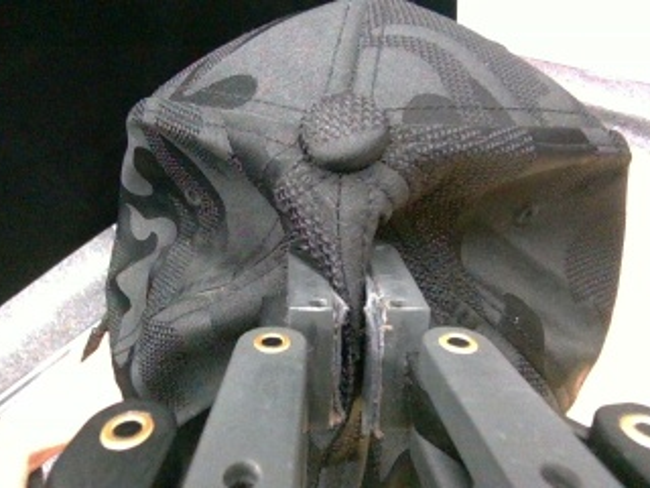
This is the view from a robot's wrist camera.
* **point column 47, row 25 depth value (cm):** 103
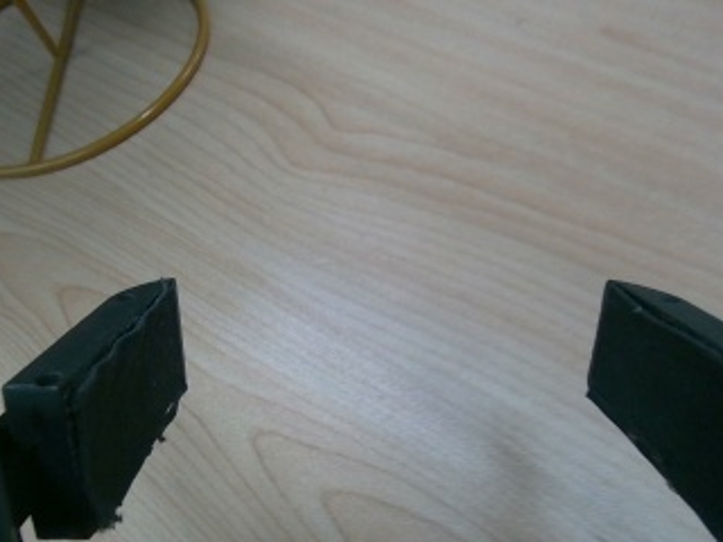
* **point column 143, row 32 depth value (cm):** 26
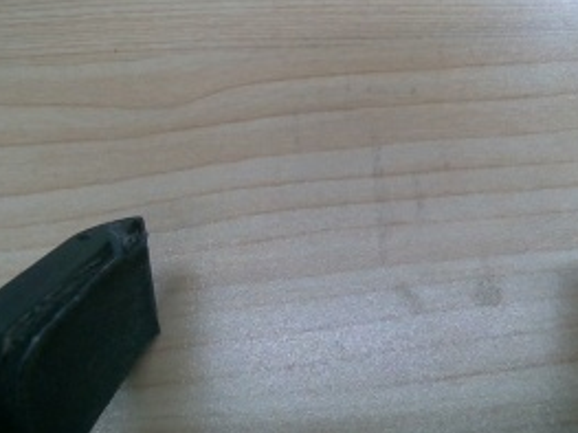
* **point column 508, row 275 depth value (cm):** 11
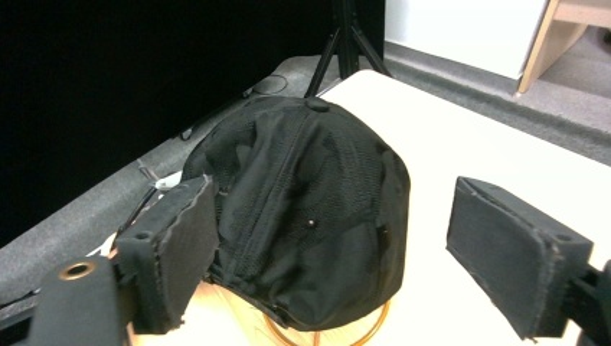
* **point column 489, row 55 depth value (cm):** 138
